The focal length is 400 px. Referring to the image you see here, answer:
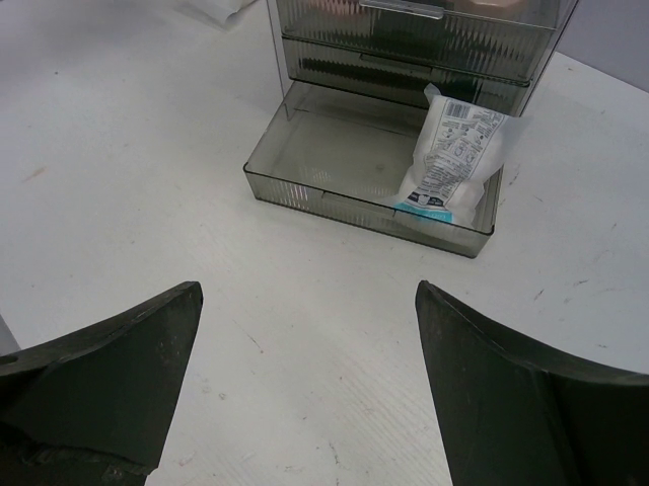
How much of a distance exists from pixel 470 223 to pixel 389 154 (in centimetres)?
13.4

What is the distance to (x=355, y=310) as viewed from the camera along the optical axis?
363 mm

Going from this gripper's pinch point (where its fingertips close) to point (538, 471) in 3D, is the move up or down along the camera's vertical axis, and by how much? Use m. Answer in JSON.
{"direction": "down", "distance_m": 0.024}

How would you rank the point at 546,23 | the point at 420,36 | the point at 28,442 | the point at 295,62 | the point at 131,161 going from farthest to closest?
the point at 131,161 → the point at 295,62 → the point at 420,36 → the point at 546,23 → the point at 28,442

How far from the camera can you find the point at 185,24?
59.8 centimetres

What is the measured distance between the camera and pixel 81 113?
511mm

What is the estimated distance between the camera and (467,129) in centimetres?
35.5

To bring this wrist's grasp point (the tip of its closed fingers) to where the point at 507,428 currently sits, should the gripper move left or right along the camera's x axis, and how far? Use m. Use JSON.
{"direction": "right", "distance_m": 0.043}

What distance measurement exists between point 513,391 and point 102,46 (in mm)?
706

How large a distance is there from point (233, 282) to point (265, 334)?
0.062 meters

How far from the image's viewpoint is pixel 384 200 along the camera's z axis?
38.9 centimetres

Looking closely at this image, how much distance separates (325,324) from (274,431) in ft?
0.320

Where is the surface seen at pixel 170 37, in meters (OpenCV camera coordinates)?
(-0.229, -0.314, 0.584)

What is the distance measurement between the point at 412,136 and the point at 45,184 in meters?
0.429

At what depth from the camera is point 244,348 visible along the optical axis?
1.148 feet

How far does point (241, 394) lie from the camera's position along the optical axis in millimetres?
331

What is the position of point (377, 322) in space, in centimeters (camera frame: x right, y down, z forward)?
(4.7, 6.6, 35.6)

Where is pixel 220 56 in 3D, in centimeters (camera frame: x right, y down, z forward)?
(-14.7, -27.2, 55.5)

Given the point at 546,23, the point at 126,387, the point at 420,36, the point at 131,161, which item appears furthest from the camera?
the point at 131,161

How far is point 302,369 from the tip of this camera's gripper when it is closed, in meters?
0.209

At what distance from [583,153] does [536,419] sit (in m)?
0.470

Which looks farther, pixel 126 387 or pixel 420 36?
pixel 420 36

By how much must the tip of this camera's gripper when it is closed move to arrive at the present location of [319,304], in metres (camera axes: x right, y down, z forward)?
(0.002, 0.034, 0.218)

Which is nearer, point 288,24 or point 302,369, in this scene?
point 302,369

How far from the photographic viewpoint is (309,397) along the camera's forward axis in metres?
0.327

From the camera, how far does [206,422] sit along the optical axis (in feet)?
1.053

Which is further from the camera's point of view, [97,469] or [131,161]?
[131,161]
